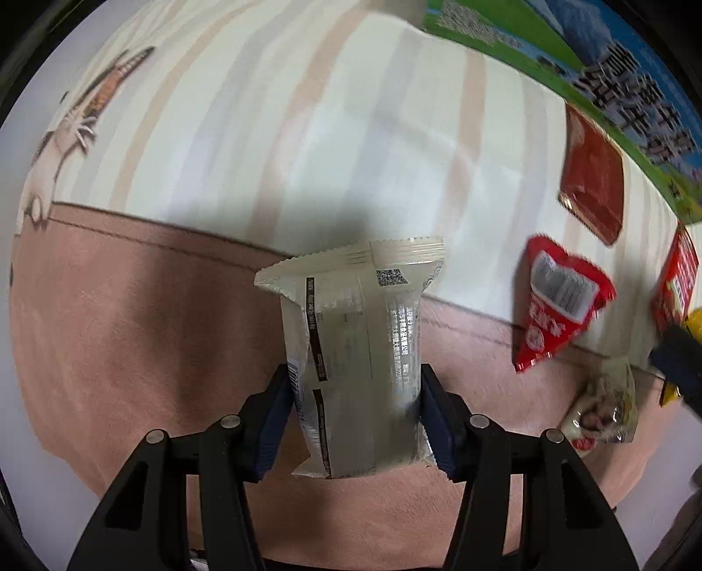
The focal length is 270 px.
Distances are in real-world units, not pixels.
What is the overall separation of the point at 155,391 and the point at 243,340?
0.072 metres

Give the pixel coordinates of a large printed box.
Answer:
(614,75)

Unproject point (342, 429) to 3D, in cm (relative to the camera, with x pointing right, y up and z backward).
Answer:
(-0.3, -4.8, -9.2)

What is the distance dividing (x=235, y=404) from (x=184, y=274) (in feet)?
0.225

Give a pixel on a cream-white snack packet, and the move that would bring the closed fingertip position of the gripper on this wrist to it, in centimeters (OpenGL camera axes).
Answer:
[356, 352], offset (0.2, 1.7, 4.2)

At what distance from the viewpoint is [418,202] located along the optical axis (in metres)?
0.106

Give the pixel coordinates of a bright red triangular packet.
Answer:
(557,303)

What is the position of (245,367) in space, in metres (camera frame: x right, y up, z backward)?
(-0.050, -0.032, -0.118)

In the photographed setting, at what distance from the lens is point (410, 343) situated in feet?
0.295

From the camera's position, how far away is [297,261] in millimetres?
97

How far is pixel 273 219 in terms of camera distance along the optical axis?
105 millimetres

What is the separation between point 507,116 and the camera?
0.326 ft

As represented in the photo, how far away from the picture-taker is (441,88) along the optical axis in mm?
98

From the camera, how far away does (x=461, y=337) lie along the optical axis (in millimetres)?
117

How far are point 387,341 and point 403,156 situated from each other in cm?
7.7

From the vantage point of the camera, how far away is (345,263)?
9.4 centimetres

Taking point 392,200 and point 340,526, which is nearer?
point 392,200

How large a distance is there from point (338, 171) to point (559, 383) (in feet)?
0.540

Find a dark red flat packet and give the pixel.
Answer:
(592, 185)

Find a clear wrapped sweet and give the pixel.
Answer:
[606,409]

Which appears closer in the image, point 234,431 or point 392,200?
point 234,431

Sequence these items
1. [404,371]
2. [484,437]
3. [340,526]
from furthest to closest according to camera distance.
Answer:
[340,526] → [404,371] → [484,437]

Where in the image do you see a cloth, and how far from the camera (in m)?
(272, 132), 0.100 m
